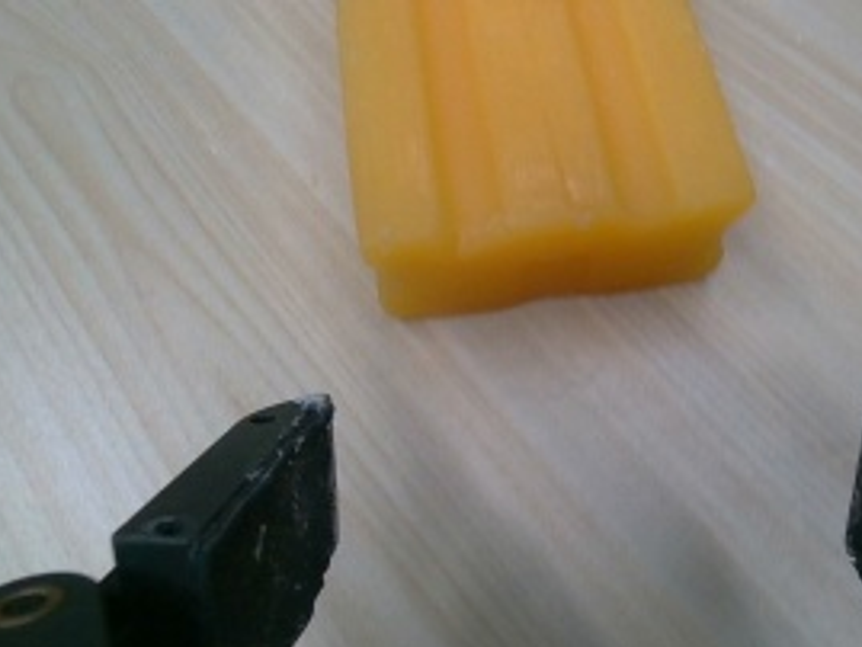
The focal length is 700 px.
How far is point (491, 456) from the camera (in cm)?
13.8
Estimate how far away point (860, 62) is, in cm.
17.5
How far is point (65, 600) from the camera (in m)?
0.06
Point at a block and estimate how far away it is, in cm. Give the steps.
Pixel: (536, 145)
Opposite edges: (350, 162), (730, 128)
Apparent size = sqrt((730 - 350)^2 + (162 - 128)^2) = 382 px
Physical size: about 7.1 cm
Depth = focal length * physical size / apparent size = 700 * 7.1 / 382 = 13.0 cm
